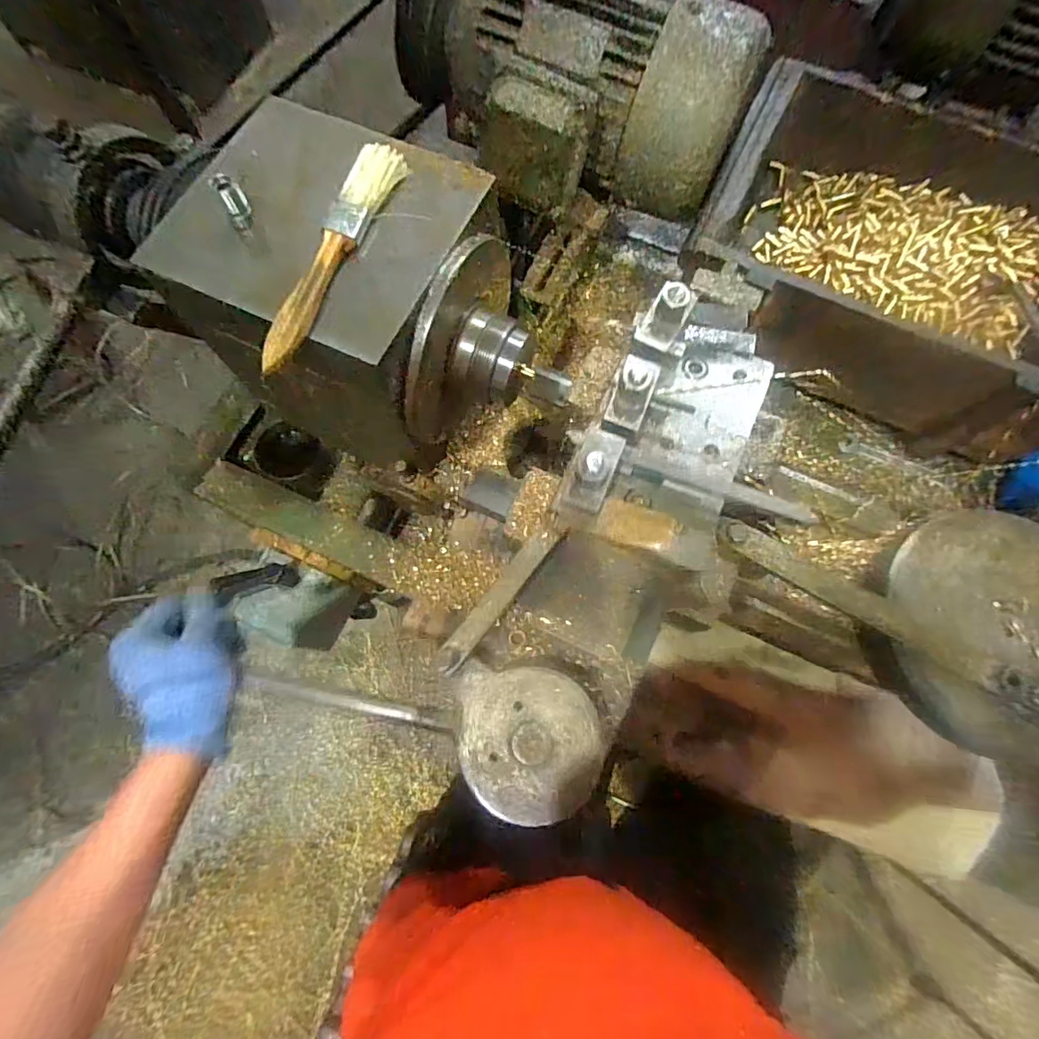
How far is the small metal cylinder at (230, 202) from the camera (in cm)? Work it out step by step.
Edge pixels: (220, 173), (249, 231)
Real span across the view ≈ 3.9 cm
Span in the image = √((249 - 220)² + (231 - 173)²) = 65 px
Focal length ≈ 520 px
Distance from the camera = focal length × real span / span in the image = 520 × 3.9 / 65 = 31.2 cm
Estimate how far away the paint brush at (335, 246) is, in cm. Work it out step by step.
Edge pixels: (396, 150), (261, 368)
Real span across the view ≈ 15.0 cm
Span in the image = √((396 - 261)² + (368 - 150)²) = 256 px
Distance from the camera = focal length × real span / span in the image = 520 × 15.0 / 256 = 30.5 cm
